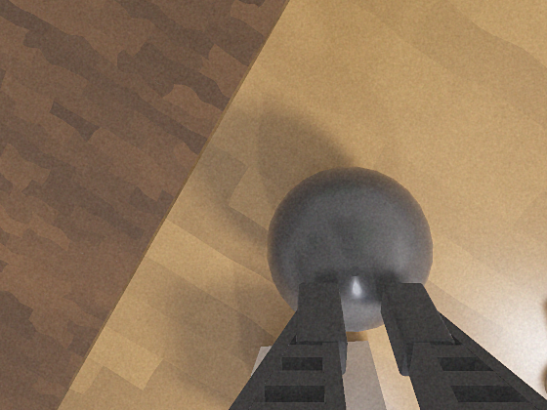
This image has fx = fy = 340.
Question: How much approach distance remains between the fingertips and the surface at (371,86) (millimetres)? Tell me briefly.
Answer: 72 mm in the pointing direction.

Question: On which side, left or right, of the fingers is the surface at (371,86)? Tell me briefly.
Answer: From what I can see, right.

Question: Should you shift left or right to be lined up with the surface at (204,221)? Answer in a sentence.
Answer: I'm going with left.

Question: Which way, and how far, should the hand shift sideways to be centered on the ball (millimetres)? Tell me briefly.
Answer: 3 mm left or so.

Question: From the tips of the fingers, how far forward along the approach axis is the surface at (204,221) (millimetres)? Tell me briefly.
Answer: Around 60 mm to go.

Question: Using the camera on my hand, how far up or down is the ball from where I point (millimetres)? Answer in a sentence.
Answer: That's 15 mm up, gripper frame.

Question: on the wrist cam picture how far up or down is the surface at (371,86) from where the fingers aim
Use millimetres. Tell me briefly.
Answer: Just 52 mm up.

